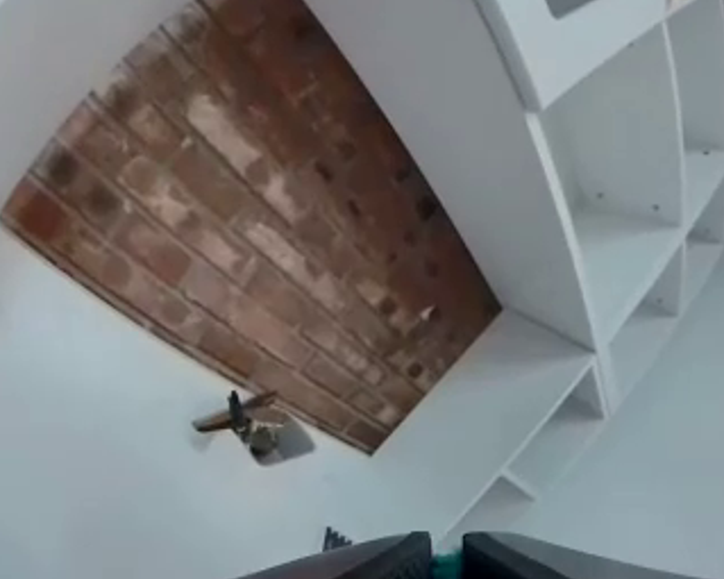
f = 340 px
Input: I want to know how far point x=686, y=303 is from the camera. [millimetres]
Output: Approximately 646 mm.
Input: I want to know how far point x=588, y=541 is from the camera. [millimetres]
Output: Approximately 550 mm.
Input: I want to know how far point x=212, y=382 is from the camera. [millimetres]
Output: Approximately 472 mm.
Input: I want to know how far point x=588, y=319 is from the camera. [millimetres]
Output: Approximately 433 mm.
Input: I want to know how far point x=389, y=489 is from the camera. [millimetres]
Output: Approximately 561 mm.
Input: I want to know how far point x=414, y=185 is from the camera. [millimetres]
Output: Approximately 608 mm.
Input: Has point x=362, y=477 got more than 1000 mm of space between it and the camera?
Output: Nope
